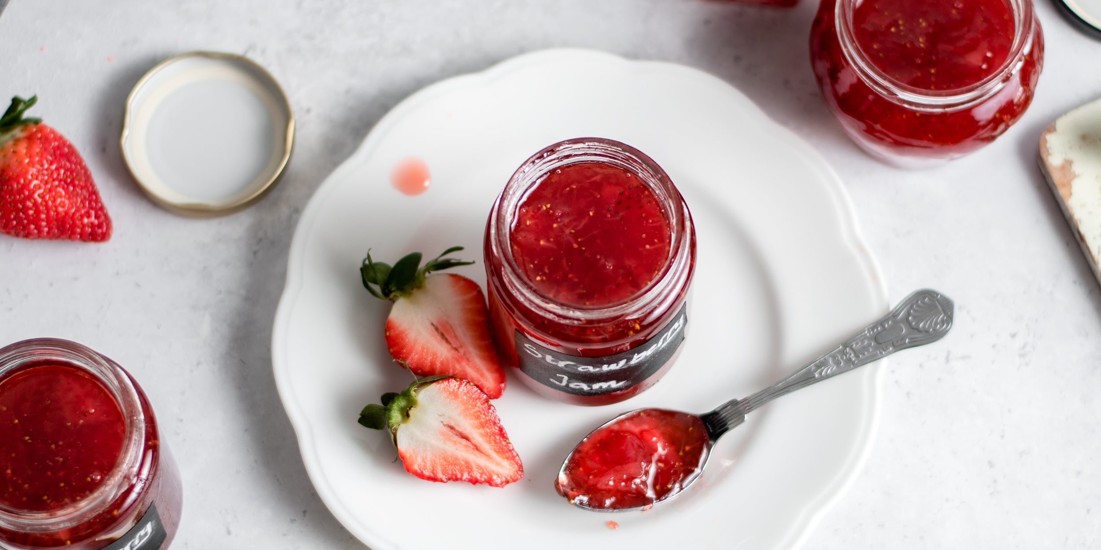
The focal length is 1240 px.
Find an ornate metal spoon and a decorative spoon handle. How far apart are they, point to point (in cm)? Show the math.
Ornate metal spoon: pixel (687, 438), depth ≈ 40.4 cm
Decorative spoon handle: pixel (850, 353), depth ≈ 40.9 cm
Difference across the image ≈ 6.1 cm
Depth difference = 40.9 - 40.4 = 0.5 cm
Total distance = sqrt(difference across the image^2 + depth difference^2) = sqrt(6.1^2 + 0.5^2) = 6.1 cm
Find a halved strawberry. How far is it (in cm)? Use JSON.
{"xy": [447, 431], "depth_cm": 38.8}
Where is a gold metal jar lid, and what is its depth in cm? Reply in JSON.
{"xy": [206, 133], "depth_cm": 44.5}
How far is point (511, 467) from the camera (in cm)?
39.6
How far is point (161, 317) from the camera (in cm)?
43.2
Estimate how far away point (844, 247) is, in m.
0.421
